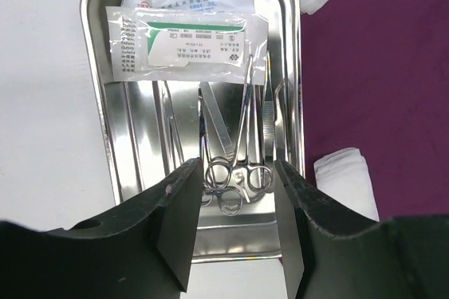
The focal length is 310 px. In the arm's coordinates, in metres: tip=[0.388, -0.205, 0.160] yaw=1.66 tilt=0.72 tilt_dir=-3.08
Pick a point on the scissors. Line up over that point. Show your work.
Scissors: pixel (242, 171)
Spot straight below the gripper: (239, 122)
Error right in the picture ~ 0.003 m
Error up in the picture ~ -0.047 m
Picture right, in the arm's axes = (cos(yaw), sin(yaw)) = (cos(1.66), sin(1.66)) = (-0.089, 0.996)
Picture up, in the arm's axes = (-sin(yaw), cos(yaw)) = (-0.996, -0.089)
Move = error right * picture right + error up * picture up = 0.003 * (-0.089, 0.996) + (-0.047) * (-0.996, -0.089) = (0.047, 0.007) m
New position = tip + move = (0.388, -0.205) + (0.047, 0.007) = (0.435, -0.198) m
Length of the move = sqrt(0.047**2 + 0.007**2) = 0.048 m
Already lined up (within 0.02 m)? 0.048 >= 0.02, so no
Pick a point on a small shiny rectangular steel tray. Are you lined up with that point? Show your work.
Small shiny rectangular steel tray: pixel (129, 106)
Spot straight below the gripper: (239, 122)
Error right in the picture ~ -0.099 m
Error up in the picture ~ 0.016 m
Picture right, in the arm's axes = (cos(yaw), sin(yaw)) = (cos(1.66), sin(1.66)) = (-0.089, 0.996)
Picture up, in the arm's axes = (-sin(yaw), cos(yaw)) = (-0.996, -0.089)
Move = error right * picture right + error up * picture up = -0.099 * (-0.089, 0.996) + 0.016 * (-0.996, -0.089) = (-0.007, -0.100) m
New position = tip + move = (0.388, -0.205) + (-0.007, -0.100) = (0.381, -0.305) m
Length of the move = sqrt((-0.007)**2 + (-0.100)**2) = 0.100 m
Lined up (within 0.02 m)? 0.100 >= 0.02, so no
